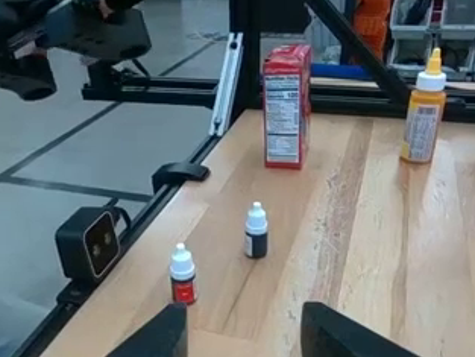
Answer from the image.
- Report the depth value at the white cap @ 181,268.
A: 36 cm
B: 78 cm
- A
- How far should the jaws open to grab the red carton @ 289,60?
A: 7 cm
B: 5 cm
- B
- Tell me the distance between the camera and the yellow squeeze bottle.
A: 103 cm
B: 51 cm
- B
